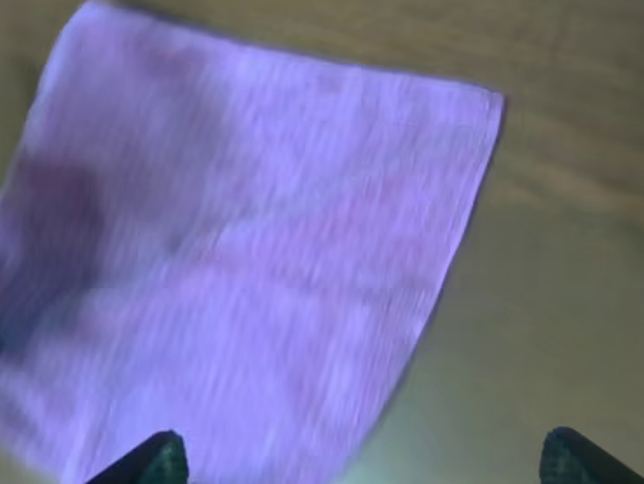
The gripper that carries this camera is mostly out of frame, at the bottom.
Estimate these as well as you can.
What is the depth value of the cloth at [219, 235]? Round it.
About 35 centimetres.

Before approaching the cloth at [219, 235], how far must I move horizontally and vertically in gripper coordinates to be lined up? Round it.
You'd move 9 centimetres to the left and 6 centimetres down.

